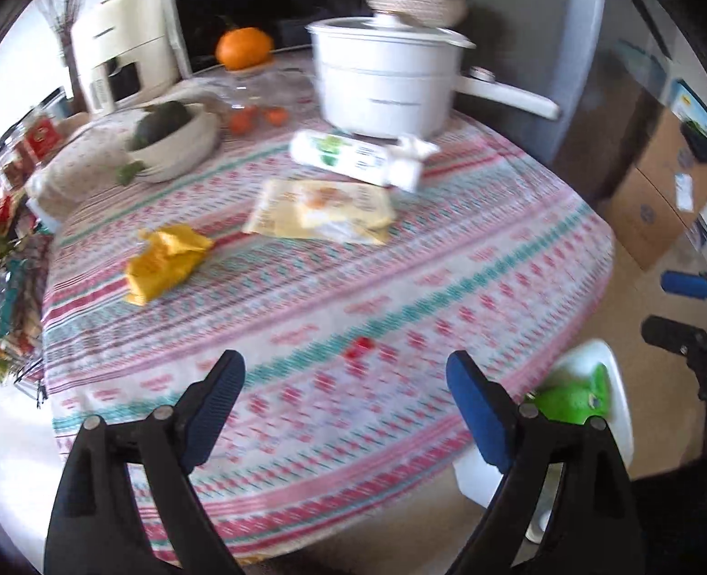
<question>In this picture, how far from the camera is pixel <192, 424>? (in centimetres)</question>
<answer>6 cm from the camera.</answer>
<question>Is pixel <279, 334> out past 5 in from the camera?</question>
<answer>yep</answer>
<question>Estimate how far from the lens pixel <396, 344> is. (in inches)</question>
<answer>Depth: 9 in.</answer>
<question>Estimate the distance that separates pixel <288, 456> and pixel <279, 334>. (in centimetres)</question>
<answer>10 cm or so.</answer>
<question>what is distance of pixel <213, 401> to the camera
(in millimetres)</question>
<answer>I'd estimate 80 mm.</answer>
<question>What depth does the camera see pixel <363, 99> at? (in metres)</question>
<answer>The depth is 0.32 m.</answer>
